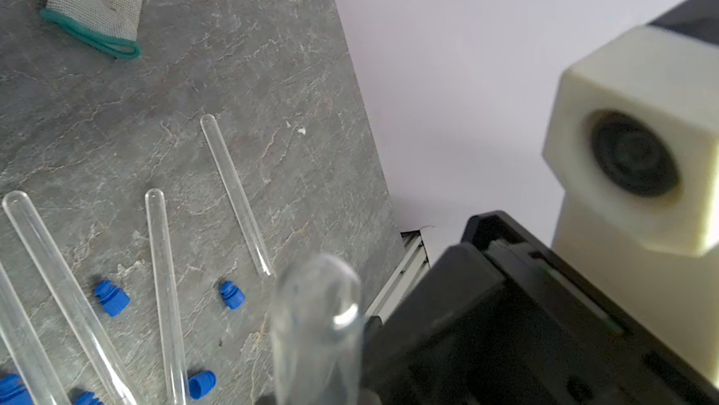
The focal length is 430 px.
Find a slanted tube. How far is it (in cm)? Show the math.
Position in the image: (211, 130)
Edges: (205, 115), (268, 275)
Apparent size = √((268 − 205)² + (275 − 115)²) = 172 px
Physical size ≈ 15.2 cm
Distance from the camera = focal length × physical size / apparent size = 430 × 15.2 / 172 = 38.0 cm
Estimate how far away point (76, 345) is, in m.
0.265
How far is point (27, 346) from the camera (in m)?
0.241
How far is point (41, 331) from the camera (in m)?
0.251
